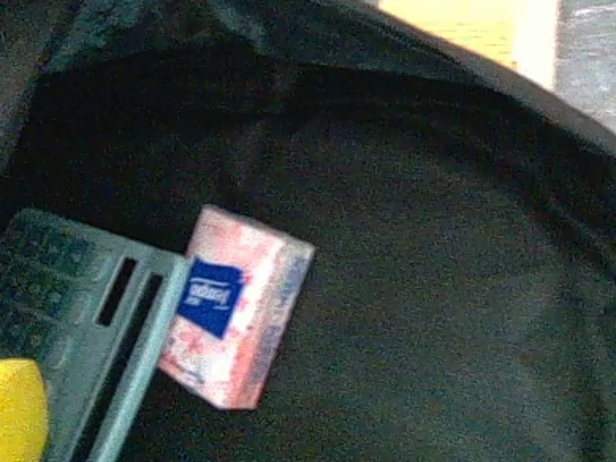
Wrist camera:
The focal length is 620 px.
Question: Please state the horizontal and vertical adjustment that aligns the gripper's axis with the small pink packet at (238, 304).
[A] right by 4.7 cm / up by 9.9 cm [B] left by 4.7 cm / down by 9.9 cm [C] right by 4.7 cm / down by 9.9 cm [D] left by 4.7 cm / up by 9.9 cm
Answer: B

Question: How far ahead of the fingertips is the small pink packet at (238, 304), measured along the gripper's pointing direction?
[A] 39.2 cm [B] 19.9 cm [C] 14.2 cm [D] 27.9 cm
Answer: C

